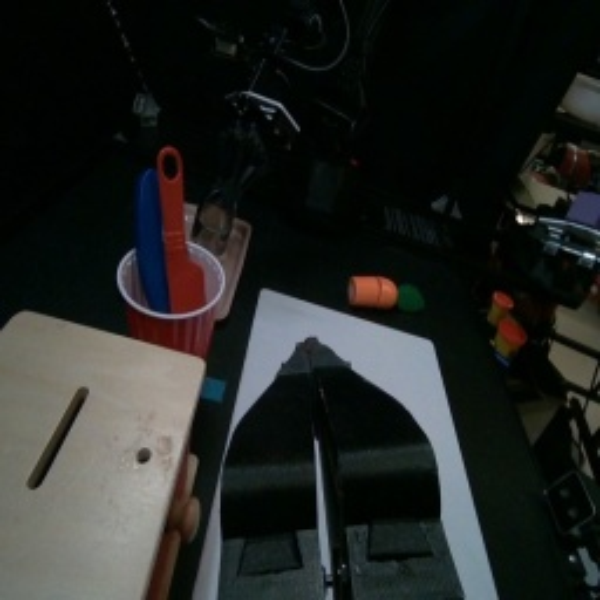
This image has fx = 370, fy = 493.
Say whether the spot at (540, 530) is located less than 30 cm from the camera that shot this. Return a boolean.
false
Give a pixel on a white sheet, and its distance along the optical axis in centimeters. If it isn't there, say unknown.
(387, 378), 48.9 cm
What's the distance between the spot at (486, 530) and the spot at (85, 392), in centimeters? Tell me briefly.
About 39.1 cm, straight-line.
